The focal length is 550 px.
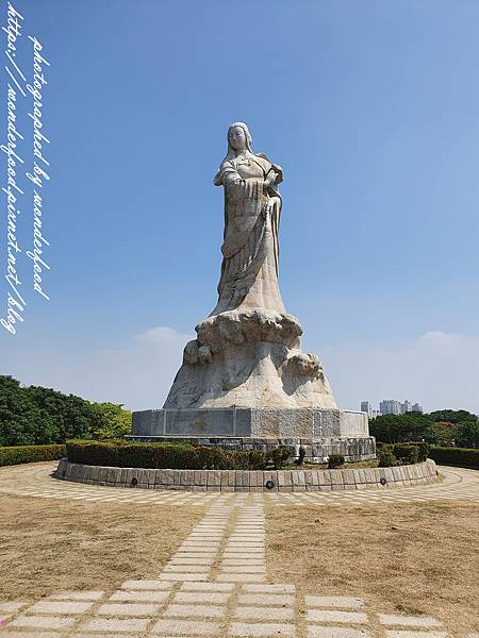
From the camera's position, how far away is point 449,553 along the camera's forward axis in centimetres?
701

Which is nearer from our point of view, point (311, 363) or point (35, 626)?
point (35, 626)

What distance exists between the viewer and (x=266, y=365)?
17547 mm

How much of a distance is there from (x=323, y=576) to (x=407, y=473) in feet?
30.7

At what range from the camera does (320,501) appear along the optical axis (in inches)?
436

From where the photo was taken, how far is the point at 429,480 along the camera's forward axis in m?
15.4

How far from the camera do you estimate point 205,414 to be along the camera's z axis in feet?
52.7

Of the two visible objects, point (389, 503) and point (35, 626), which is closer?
point (35, 626)

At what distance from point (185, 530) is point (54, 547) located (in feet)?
6.27

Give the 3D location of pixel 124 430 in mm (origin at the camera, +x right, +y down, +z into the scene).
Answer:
(-7565, 7286, 35969)

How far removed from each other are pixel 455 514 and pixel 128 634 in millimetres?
7533

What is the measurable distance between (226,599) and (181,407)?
43.3 ft

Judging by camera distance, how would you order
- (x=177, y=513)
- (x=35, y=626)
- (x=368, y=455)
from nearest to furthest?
(x=35, y=626) < (x=177, y=513) < (x=368, y=455)

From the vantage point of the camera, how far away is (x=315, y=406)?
699 inches

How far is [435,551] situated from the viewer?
7.10 meters

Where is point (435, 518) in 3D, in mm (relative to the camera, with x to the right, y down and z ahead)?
(3381, 3436, 9453)

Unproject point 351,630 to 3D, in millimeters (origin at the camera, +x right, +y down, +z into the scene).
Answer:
(889, 2465, 4348)

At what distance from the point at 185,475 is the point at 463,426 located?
36329mm

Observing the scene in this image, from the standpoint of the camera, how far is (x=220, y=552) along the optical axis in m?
6.88

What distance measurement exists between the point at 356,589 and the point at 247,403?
1114 cm

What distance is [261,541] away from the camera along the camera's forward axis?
750 cm

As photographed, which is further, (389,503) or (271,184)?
(271,184)

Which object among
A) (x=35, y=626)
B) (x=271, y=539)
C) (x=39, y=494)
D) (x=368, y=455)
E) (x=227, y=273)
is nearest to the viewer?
(x=35, y=626)
